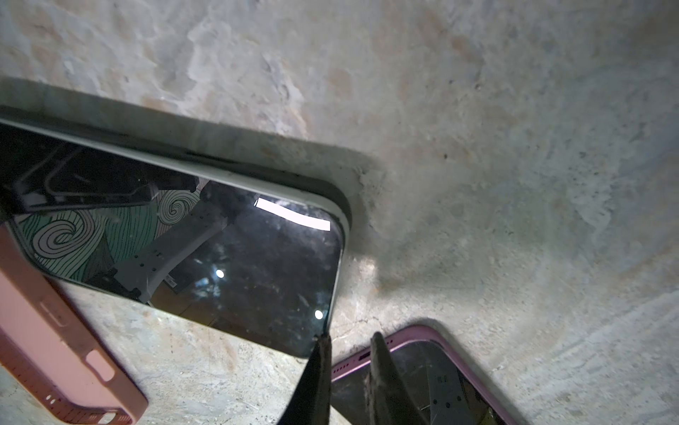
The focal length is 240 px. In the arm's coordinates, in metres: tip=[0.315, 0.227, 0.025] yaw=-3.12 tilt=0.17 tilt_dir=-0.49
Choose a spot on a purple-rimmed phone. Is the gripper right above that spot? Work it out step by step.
Purple-rimmed phone: at (423, 370)
Going straight down, the gripper lands at: (352, 307)
Gap right in the image: about 0.034 m
Gap up in the image: about -0.026 m
Image right, in the arm's axes = (cos(yaw), sin(yaw)) = (cos(-3.12), sin(-3.12)) = (-1.000, -0.022)
Image up, in the arm's axes = (-sin(yaw), cos(yaw)) = (0.022, -1.000)
Move = gap right * image right + gap up * image up = 0.034 * (-1.000, -0.022) + (-0.026) * (0.022, -1.000) = (-0.035, 0.025) m
Goal = tip + move = (0.315, 0.227) + (-0.035, 0.025) = (0.280, 0.252) m
Distance to move = sqrt((-0.035)^2 + 0.025^2) = 0.043 m
Lined up (within 0.02 m)? 0.043 >= 0.02, so no
